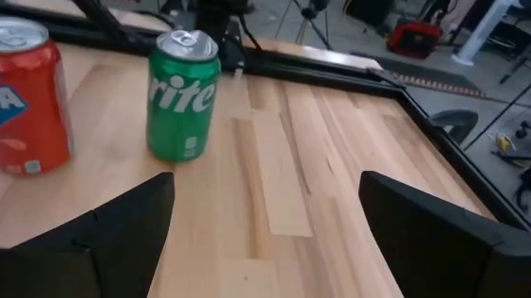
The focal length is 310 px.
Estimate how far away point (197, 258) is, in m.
0.248
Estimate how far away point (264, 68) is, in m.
0.520
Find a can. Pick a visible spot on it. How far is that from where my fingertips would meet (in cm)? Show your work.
Where the fingertips would meet: pixel (271, 182), depth ≈ 10.9 cm
Can: pixel (8, 63), depth ≈ 20.7 cm
Forward = object depth - fingertip depth = 20.7 - 10.9 = 9.8 cm
Right of the fingertips ≈ -17.1 cm
Down from the fingertips ≈ -6.4 cm
Straight-line distance = √(forward² + right² + down²) = √(9.8² + (-17.1)² + (-6.4)²) = 20.7 cm
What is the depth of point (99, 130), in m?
0.338
